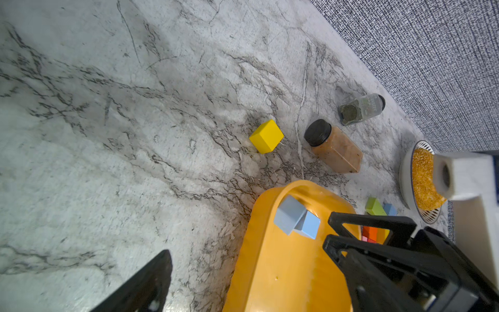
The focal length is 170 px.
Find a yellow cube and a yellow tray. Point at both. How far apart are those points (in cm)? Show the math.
Yellow cube: at (267, 135), depth ≈ 22.5 cm
Yellow tray: at (286, 276), depth ≈ 25.0 cm
Difference in the image plane ≈ 18.8 cm
Depth difference = 25.0 − 22.5 = 2.5 cm
Straight-line distance = √(difference in the image plane² + depth difference²) = √(18.8² + 2.5²) = 19.0 cm
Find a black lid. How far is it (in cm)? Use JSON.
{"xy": [317, 132], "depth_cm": 26.9}
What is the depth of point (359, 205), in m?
0.36
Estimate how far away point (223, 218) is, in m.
0.22
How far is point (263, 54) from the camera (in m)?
0.27
